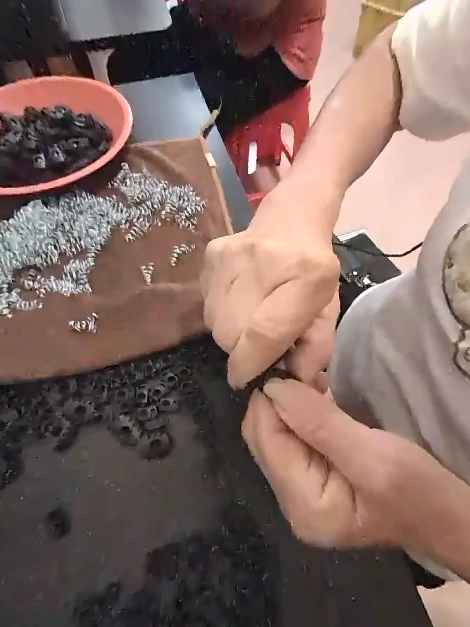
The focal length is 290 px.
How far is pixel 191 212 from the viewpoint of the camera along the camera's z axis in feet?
0.946

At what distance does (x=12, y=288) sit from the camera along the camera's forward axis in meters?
0.243

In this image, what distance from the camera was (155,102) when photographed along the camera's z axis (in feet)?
1.428

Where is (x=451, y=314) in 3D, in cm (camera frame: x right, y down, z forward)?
(15.3, 0.1, 20.6)

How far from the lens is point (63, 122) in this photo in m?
0.319

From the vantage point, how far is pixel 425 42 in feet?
0.736

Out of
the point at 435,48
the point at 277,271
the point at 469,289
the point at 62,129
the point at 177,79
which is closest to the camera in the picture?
the point at 277,271

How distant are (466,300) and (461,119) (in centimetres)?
14.9

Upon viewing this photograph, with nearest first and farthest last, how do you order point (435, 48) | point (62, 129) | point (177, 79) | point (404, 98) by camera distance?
1. point (435, 48)
2. point (404, 98)
3. point (62, 129)
4. point (177, 79)

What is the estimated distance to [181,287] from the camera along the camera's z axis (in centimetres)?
24.9

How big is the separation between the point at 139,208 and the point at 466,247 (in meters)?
0.272

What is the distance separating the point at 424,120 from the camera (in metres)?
0.249

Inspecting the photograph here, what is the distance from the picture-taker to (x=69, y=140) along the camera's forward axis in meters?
0.310

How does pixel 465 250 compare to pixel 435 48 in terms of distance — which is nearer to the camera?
pixel 465 250

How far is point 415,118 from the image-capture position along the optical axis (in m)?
0.252

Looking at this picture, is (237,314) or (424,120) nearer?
(237,314)

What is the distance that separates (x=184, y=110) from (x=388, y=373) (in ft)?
1.539

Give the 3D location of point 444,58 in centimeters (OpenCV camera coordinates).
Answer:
(15.5, -18.9, 21.7)

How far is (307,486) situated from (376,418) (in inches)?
6.60

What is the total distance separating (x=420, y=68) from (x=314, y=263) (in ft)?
0.714

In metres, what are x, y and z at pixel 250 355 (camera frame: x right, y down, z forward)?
(0.008, 0.021, 0.144)

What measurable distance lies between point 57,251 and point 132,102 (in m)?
0.306

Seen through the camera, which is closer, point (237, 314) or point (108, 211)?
point (237, 314)
